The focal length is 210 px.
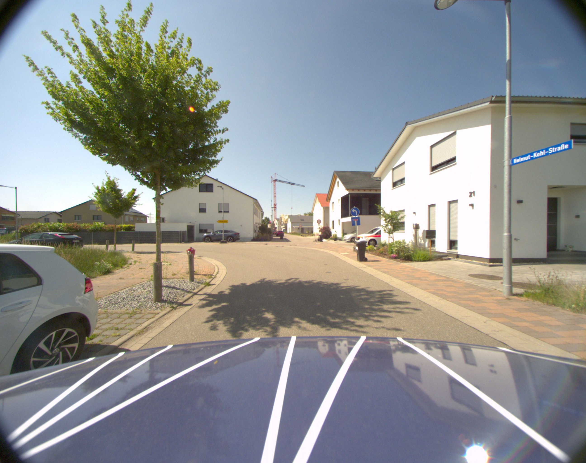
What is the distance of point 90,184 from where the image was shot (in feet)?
47.1

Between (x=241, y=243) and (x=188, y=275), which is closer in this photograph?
(x=188, y=275)

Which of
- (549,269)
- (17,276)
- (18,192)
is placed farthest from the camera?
(18,192)

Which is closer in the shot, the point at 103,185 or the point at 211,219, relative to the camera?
the point at 103,185

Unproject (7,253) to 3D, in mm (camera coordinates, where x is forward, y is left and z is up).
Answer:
(10185, 14168, -989)

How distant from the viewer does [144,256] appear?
45.4 feet

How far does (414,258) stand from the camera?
9.21 m

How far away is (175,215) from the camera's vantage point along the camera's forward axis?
28261 mm

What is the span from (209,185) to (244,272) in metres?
23.9

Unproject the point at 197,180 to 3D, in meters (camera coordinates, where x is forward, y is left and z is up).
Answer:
(6.02, 2.85, 1.57)

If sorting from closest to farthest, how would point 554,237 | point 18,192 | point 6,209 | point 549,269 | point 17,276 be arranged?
point 17,276 < point 549,269 < point 554,237 < point 18,192 < point 6,209

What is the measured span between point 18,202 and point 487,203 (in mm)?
40565

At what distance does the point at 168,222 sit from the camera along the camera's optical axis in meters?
28.2

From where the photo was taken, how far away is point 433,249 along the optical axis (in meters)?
9.05

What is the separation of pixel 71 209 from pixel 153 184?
6983 centimetres

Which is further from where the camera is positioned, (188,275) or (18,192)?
(18,192)

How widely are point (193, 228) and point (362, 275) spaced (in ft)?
86.3

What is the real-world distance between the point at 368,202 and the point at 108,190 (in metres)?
27.3

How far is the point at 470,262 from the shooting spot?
8.32 m

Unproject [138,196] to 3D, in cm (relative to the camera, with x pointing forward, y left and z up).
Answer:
(1645, 1242, 300)

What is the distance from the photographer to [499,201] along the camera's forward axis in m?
7.34

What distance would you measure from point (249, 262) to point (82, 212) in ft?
215

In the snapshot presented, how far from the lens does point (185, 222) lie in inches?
1114
